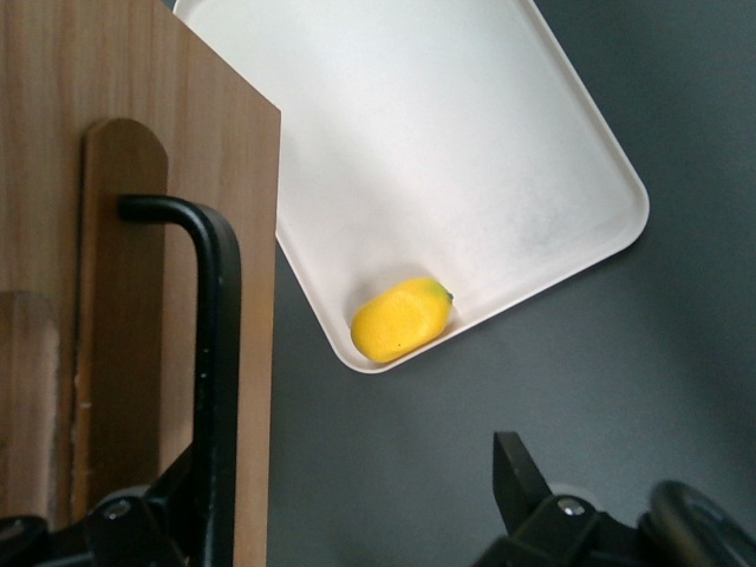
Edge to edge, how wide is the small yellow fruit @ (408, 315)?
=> About 48 millimetres.
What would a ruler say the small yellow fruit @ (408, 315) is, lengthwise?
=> About 81 millimetres.
